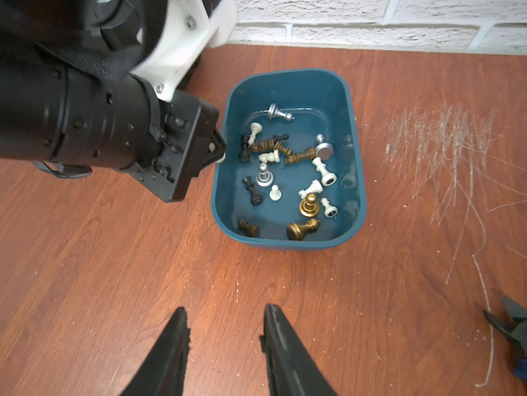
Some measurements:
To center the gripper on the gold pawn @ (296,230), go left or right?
Right.
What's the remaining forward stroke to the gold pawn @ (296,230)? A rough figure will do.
16 centimetres.
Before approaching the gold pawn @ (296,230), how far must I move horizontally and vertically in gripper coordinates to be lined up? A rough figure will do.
Right 8 centimetres; down 7 centimetres.
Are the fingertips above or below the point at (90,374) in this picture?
Above.
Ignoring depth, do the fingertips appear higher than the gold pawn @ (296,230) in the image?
No.
